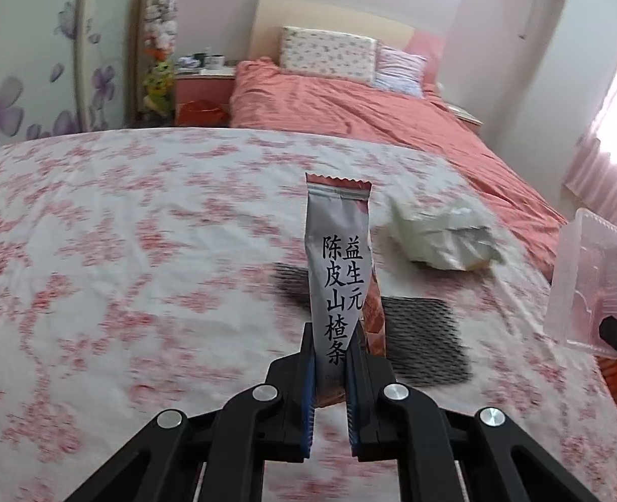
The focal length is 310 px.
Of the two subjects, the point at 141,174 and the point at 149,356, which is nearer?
the point at 149,356

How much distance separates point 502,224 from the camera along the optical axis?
0.38 meters

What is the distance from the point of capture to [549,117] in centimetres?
212.5

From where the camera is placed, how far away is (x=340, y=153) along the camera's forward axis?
1.398 ft

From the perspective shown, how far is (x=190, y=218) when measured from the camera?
0.890ft

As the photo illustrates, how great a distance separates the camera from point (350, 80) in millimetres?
1948

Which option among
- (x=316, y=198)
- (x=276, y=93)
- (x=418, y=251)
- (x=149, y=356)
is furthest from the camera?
(x=276, y=93)

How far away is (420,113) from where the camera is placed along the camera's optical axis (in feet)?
5.79

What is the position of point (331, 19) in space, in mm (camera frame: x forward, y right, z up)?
(1823, 137, 1698)

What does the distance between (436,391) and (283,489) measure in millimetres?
121

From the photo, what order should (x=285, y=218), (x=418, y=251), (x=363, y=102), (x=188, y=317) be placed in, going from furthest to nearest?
1. (x=363, y=102)
2. (x=285, y=218)
3. (x=418, y=251)
4. (x=188, y=317)

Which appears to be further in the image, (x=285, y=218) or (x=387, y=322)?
(x=285, y=218)

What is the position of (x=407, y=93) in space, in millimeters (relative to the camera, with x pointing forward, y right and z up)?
(2038, 723, 1183)

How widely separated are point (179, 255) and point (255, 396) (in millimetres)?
191

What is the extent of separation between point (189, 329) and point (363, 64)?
7.487 feet

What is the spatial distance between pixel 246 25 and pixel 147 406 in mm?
2463

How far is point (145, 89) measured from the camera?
1.88 metres

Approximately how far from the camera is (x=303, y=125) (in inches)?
46.62

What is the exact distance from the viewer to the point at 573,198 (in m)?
1.99

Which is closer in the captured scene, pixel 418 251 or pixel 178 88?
pixel 418 251

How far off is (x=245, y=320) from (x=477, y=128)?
2.84 meters

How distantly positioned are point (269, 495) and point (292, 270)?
0.16 metres

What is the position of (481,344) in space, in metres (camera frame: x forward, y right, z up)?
(0.222, 0.143, -0.078)
